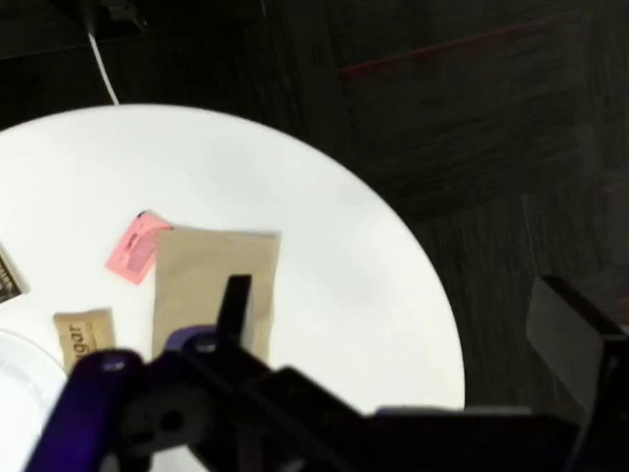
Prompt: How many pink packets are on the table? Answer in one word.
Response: One

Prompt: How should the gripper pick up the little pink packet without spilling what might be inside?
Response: Pinch it gently by an edge and avoid squeezing hard enough to tear the paper.

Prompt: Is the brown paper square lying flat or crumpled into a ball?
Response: It is lying flat on the table.

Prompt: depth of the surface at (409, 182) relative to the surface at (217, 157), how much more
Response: Approx. 0.866 m.

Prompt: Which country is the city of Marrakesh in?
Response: Marrakesh is in Morocco.

